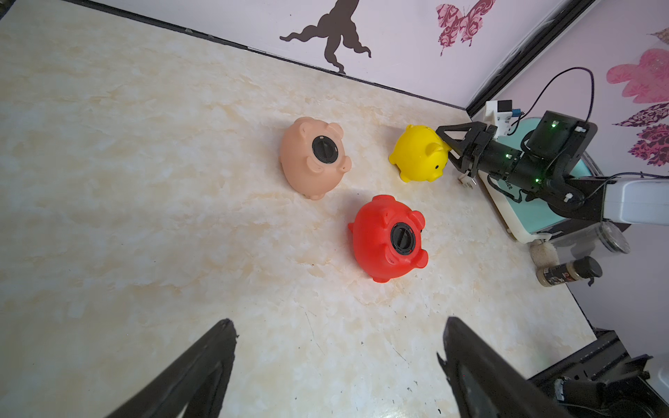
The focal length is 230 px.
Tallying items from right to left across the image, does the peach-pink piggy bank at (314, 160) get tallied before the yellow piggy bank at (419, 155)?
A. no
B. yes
A.

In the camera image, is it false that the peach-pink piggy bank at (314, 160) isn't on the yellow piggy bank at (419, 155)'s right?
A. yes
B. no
B.

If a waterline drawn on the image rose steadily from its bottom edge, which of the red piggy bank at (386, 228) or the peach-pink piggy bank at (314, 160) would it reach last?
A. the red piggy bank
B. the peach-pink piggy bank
B.

